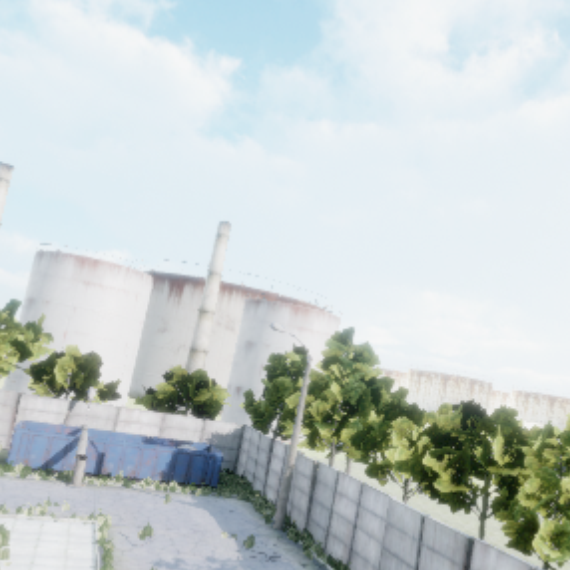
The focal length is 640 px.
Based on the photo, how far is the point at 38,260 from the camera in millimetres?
77945

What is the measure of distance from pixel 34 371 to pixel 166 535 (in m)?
21.7

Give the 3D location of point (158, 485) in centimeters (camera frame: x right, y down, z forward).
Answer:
(-701, 1190, 3810)

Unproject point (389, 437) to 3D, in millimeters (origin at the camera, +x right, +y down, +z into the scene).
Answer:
(5522, 7977, 31777)

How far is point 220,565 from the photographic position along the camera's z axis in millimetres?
24918

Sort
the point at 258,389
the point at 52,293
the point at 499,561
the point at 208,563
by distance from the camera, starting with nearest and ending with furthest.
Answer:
the point at 499,561
the point at 208,563
the point at 52,293
the point at 258,389

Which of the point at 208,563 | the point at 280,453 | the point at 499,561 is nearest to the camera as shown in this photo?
the point at 499,561

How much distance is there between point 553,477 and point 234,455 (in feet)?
98.1

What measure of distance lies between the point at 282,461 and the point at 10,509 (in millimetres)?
14506

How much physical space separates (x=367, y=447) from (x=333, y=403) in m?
5.11

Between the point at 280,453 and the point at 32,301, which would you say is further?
the point at 32,301

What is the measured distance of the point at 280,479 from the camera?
37.4 metres

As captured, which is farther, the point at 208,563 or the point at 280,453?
the point at 280,453

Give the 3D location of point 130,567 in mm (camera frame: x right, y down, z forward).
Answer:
(-5305, 10224, 23369)

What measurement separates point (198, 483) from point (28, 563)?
60.6ft

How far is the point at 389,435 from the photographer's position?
3058 centimetres

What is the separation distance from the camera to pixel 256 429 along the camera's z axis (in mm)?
46083

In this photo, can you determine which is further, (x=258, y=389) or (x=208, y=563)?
(x=258, y=389)

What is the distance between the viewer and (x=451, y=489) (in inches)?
1012

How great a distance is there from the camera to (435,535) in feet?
65.9

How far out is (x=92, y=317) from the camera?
75286mm

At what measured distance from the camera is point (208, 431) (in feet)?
157

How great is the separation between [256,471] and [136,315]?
4041 cm
